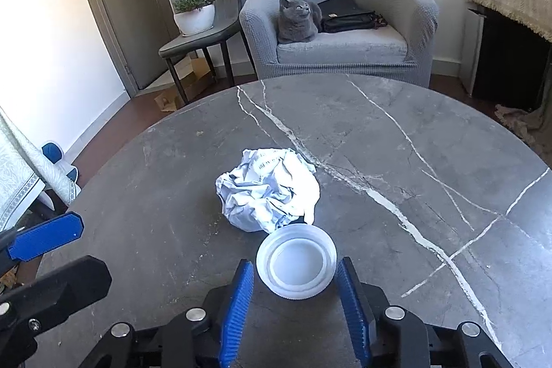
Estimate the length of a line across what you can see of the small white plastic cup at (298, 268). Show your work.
Physical size ≈ 3.9 cm
Endpoints: (286, 226), (308, 298)
Size in pixels = √((308 - 286)² + (298 - 226)²) = 75 px
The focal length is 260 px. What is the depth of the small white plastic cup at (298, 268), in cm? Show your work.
Distance = focal length × physical size / size in pixels = 260 × 3.9 / 75 = 13.5 cm
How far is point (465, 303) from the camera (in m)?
0.104
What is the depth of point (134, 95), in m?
1.934
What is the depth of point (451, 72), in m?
1.240
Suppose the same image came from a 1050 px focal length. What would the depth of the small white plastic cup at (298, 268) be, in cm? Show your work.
Distance = focal length × physical size / size in pixels = 1050 × 3.9 / 75 = 54.6 cm
